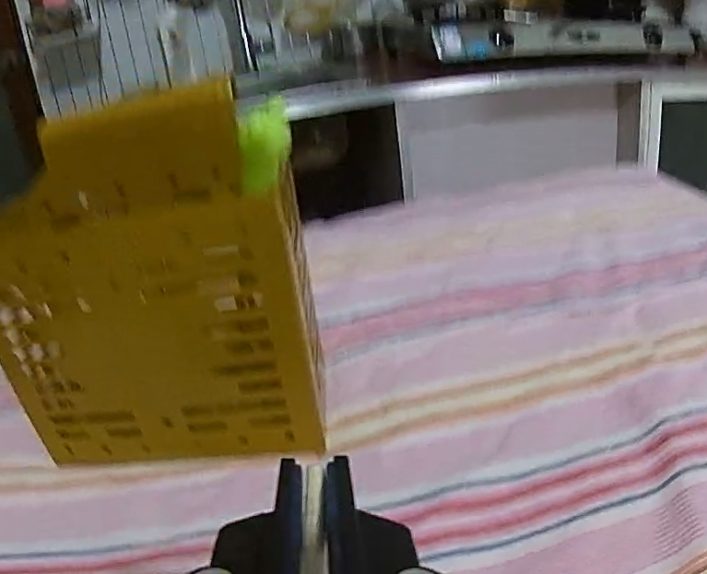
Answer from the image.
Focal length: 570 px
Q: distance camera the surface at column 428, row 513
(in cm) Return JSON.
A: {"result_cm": 22.0}
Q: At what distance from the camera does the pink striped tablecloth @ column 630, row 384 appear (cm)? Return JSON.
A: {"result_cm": 26.5}
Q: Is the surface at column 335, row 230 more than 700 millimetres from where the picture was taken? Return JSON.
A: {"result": false}
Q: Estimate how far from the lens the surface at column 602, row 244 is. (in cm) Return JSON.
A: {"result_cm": 38.5}
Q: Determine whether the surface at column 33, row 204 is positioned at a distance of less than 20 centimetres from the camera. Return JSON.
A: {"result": false}
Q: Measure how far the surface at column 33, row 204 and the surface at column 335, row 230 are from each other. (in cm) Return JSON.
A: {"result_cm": 23.7}
